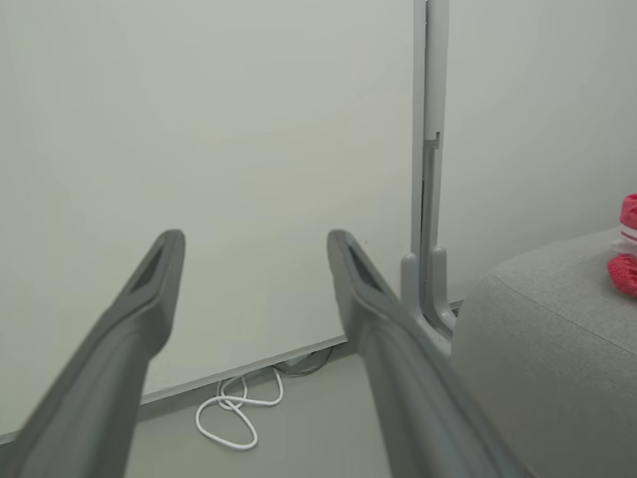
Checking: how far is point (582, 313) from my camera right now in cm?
47.7
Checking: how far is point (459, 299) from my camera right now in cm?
99.6
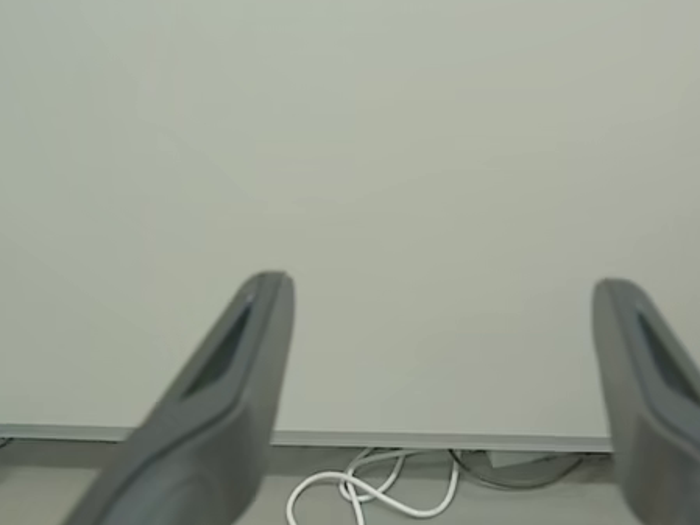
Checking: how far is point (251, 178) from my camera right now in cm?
80.1
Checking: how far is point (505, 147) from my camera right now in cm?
71.6
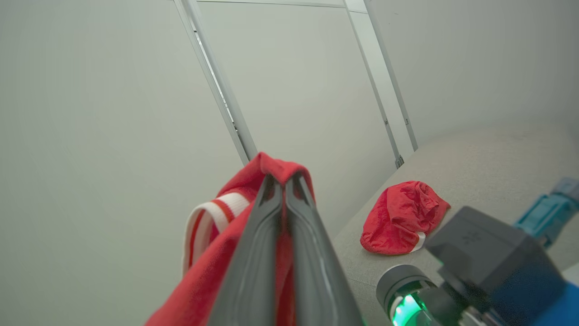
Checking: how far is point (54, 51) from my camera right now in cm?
48.9
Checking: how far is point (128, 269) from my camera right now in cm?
52.7
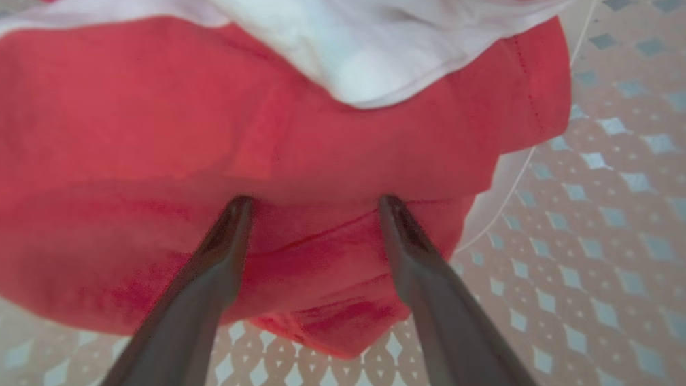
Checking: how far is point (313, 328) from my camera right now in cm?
12.9
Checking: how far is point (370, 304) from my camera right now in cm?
13.5
